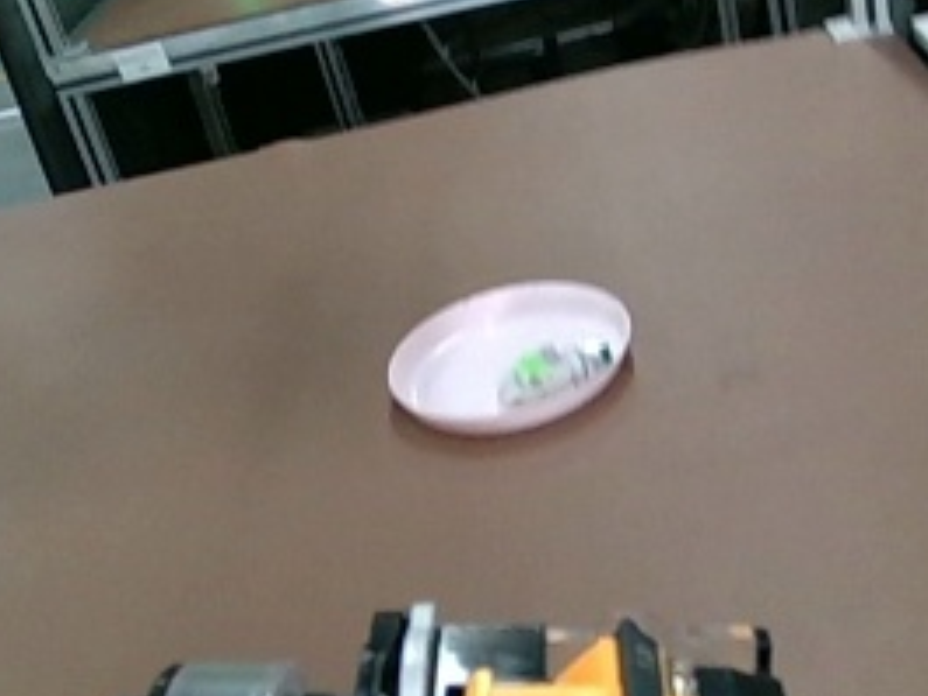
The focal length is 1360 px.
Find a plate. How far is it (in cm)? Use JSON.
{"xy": [509, 358], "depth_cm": 101.7}
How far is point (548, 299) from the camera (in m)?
1.06
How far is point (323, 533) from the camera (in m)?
0.88
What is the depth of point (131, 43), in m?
2.08
